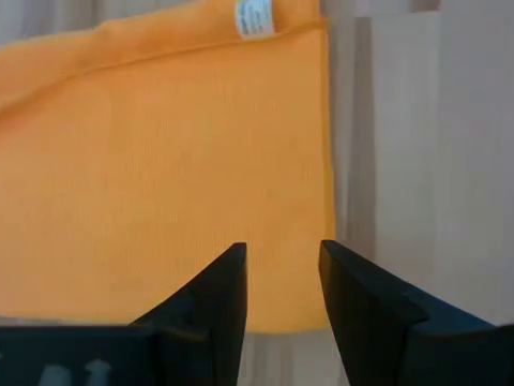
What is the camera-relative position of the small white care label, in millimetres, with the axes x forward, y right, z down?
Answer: (211, 0, -104)
